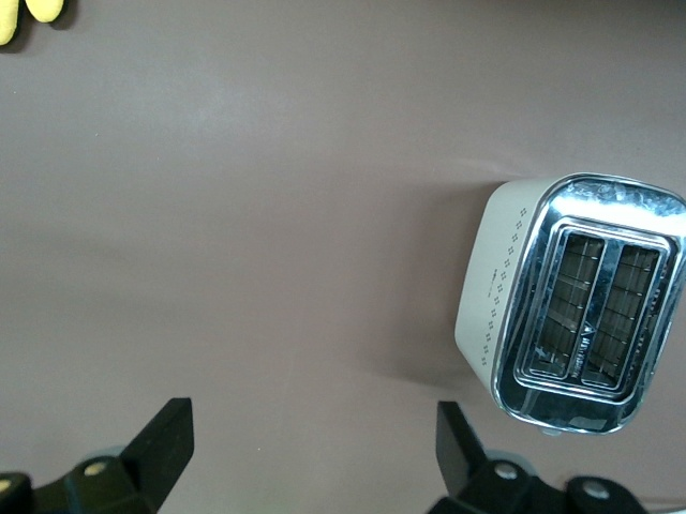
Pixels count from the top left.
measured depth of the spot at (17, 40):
533 mm.
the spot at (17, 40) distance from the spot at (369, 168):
484 mm.
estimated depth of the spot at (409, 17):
520 mm.
